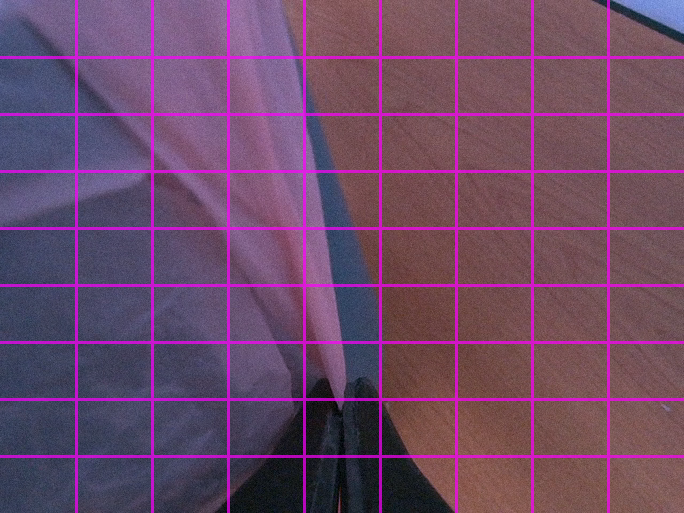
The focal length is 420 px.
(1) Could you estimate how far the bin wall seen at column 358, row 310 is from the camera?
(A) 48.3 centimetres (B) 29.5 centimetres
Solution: (B) 29.5 centimetres
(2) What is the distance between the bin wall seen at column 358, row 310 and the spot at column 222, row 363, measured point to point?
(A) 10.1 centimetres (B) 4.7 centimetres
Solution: (A) 10.1 centimetres
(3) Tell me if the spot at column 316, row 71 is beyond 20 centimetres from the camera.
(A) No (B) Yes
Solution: (B) Yes
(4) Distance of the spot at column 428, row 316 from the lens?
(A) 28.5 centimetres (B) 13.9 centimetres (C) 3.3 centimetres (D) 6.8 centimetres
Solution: (A) 28.5 centimetres
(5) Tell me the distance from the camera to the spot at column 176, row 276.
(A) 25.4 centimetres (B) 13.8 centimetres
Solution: (A) 25.4 centimetres
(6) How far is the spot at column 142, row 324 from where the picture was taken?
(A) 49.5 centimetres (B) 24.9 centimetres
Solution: (B) 24.9 centimetres
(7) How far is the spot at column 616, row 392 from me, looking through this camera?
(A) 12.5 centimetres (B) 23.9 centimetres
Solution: (B) 23.9 centimetres
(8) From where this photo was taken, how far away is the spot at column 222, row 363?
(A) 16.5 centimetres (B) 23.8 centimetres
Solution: (B) 23.8 centimetres
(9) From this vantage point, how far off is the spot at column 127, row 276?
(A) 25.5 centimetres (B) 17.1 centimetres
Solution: (A) 25.5 centimetres
